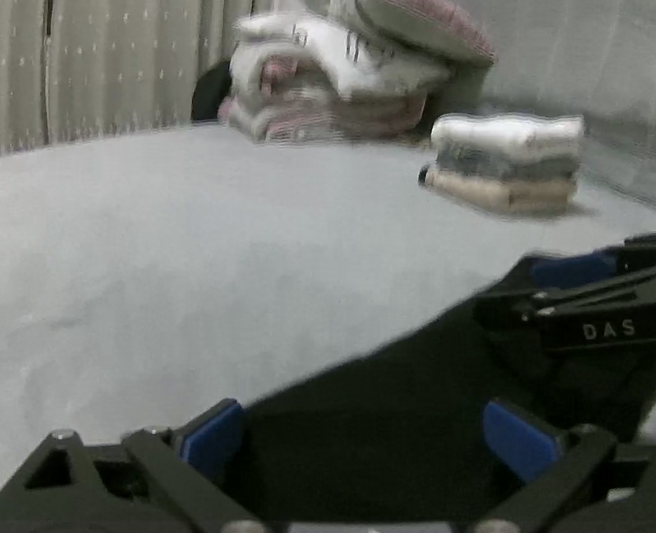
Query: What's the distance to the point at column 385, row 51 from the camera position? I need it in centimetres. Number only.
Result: 102.6
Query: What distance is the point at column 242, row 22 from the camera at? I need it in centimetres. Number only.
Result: 130.7
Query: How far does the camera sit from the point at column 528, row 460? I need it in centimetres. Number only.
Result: 10.1
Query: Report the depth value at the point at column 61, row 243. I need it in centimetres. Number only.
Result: 39.1
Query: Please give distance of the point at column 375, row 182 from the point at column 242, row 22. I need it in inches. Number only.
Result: 40.7
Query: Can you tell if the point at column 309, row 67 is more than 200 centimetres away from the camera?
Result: no
